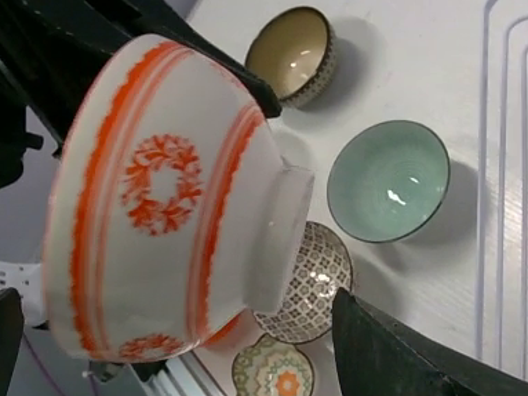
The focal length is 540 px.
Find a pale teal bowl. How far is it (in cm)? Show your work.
Pixel: (390, 174)
Opposite edges: (341, 228), (435, 135)
Apparent size = sqrt((435 - 341)**2 + (228 - 135)**2) = 132 px
Real size ~ 11.3 cm
Distance from the camera = focal length * real size / apparent size = 540 * 11.3 / 132 = 46.2 cm
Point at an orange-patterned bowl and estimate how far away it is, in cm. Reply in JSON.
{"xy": [178, 209], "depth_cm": 14.2}
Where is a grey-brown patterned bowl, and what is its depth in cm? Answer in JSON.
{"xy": [291, 54], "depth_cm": 63.2}
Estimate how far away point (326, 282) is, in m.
0.520
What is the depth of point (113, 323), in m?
0.150
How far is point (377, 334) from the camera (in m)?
0.112
